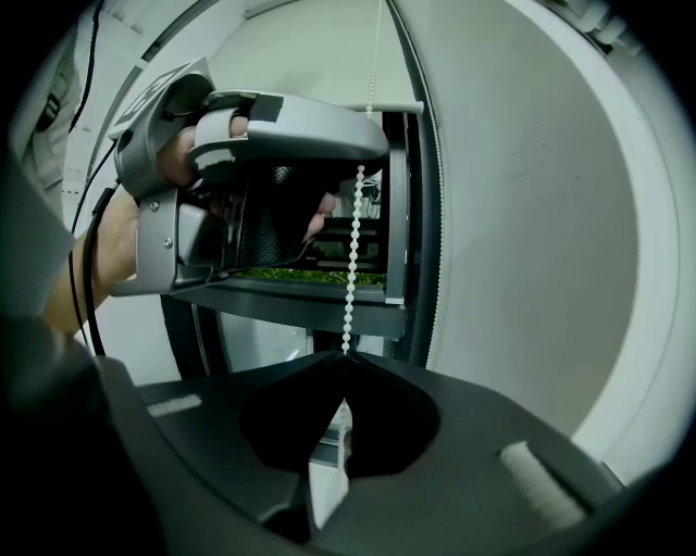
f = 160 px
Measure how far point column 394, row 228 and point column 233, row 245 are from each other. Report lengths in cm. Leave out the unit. 23.5
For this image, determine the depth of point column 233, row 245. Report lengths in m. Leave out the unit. 0.115
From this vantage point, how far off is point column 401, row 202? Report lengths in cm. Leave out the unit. 26.2
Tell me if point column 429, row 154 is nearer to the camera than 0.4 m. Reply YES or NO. YES
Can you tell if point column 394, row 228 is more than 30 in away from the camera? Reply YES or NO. NO
